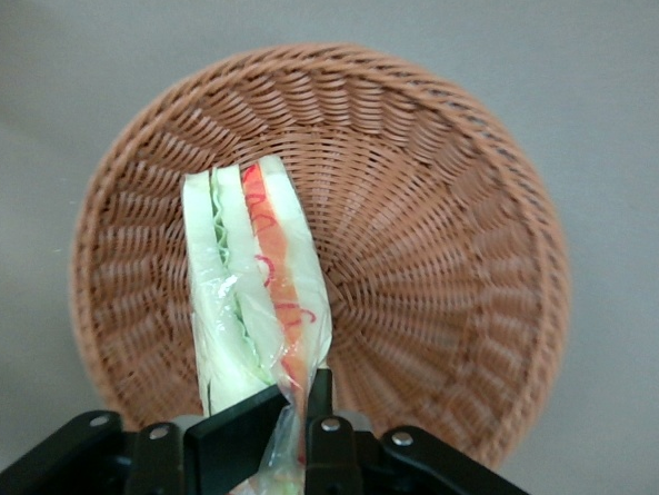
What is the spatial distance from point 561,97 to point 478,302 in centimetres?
14.2

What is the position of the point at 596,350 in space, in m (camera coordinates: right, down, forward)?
(0.186, 0.072, 0.296)

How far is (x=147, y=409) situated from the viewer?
28.3cm

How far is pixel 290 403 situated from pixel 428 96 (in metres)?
0.167

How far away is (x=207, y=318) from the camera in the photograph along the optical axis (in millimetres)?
160

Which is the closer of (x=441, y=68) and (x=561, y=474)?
(x=441, y=68)

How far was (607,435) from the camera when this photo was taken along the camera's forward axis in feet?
0.996

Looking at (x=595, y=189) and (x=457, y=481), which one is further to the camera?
(x=595, y=189)

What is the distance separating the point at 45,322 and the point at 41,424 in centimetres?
8.5

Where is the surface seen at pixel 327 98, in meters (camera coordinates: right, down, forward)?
(-0.001, -0.087, 0.253)

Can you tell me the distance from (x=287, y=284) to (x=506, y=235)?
0.148m

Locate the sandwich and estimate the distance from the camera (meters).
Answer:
(259,287), 0.164 meters

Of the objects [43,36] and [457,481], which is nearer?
[457,481]

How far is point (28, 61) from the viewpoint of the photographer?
0.300m

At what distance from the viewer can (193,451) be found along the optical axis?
11.0cm

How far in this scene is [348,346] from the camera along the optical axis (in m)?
0.300

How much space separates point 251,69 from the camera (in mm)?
232

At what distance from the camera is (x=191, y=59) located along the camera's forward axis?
0.291 m

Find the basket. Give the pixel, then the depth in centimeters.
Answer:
(442, 236), 28.0 centimeters
